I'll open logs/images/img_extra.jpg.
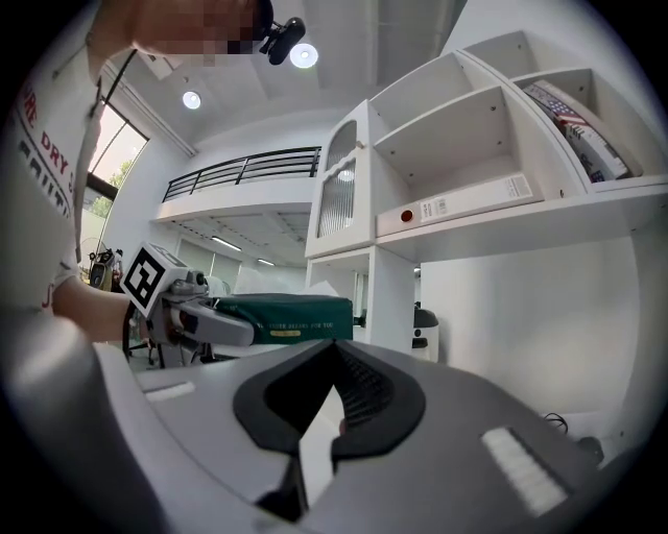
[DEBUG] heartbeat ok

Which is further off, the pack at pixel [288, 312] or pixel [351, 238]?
Pixel [351, 238].
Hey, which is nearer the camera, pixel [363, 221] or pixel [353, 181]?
Pixel [363, 221].
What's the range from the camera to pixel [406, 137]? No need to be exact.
35 centimetres.
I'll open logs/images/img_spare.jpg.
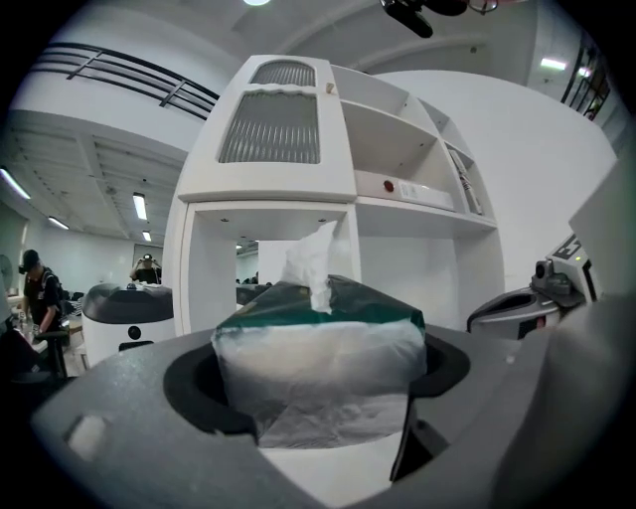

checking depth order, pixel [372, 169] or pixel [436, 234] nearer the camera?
Pixel [436, 234].
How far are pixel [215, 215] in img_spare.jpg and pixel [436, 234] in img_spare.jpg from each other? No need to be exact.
68 centimetres.
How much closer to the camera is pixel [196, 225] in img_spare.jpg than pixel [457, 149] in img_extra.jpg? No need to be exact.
14 centimetres.
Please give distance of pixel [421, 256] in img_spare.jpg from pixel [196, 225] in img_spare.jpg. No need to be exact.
95 centimetres.
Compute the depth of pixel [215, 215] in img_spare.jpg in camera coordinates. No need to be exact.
22 centimetres.
